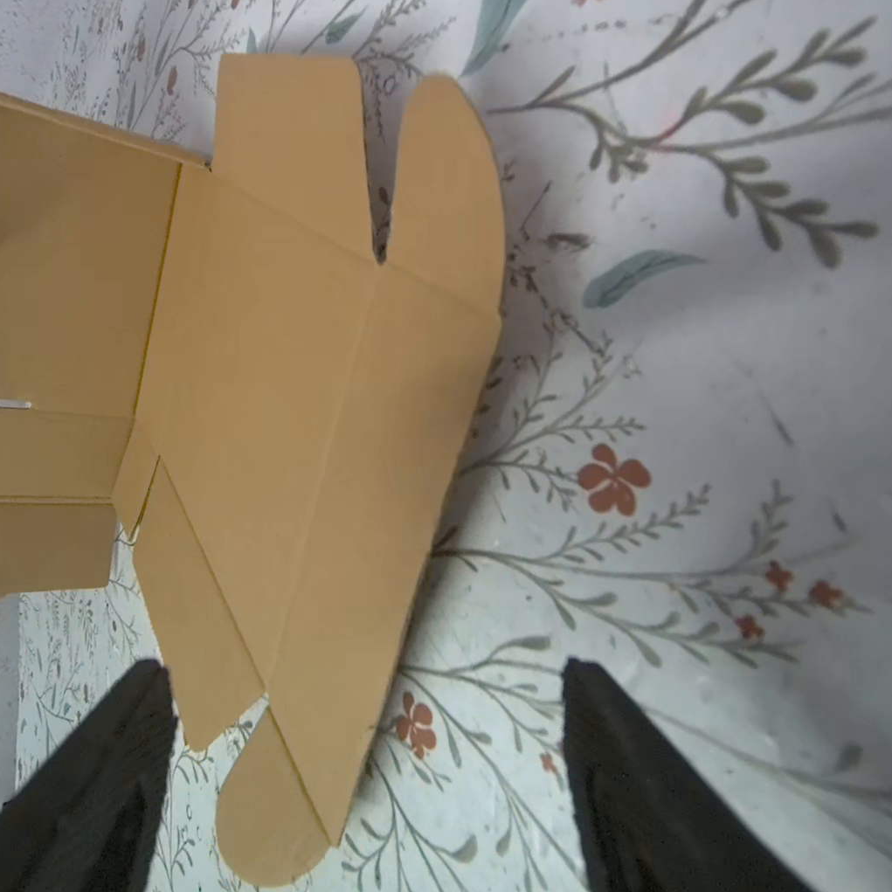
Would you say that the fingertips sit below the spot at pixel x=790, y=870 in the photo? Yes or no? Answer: No.
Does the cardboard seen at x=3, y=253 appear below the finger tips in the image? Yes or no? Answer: No.
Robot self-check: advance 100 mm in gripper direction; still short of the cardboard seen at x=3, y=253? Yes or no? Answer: yes
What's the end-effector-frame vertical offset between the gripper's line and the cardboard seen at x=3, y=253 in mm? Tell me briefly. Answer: Just 6 mm up.
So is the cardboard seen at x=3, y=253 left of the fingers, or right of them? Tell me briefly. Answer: Left for the cardboard seen at x=3, y=253.
